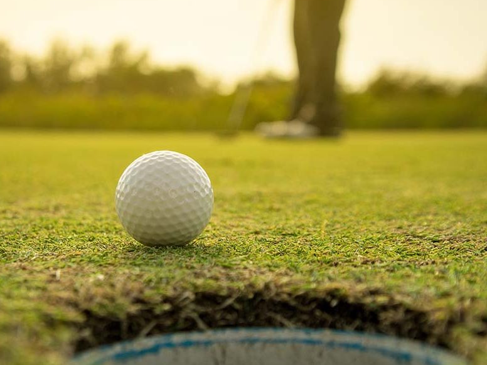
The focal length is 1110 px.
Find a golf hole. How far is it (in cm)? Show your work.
Pixel: (277, 361)
Opposite edges: (74, 358), (464, 364)
Span in pixels = √((464 - 74)² + (364 - 358)²) = 390 px
True span ≈ 12.6 cm
Distance = focal length · true span / span in pixels = 1110 · 12.6 / 390 = 35.9 cm
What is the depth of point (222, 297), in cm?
37.1
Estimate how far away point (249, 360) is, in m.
0.362
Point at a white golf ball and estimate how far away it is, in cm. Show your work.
Pixel: (164, 199)
Opposite edges: (115, 198), (213, 199)
Span in pixels = √((213 - 115)² + (199 - 198)²) = 98 px
True span ≈ 3.6 cm
Distance = focal length · true span / span in pixels = 1110 · 3.6 / 98 = 40.8 cm
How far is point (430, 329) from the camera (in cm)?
36.0
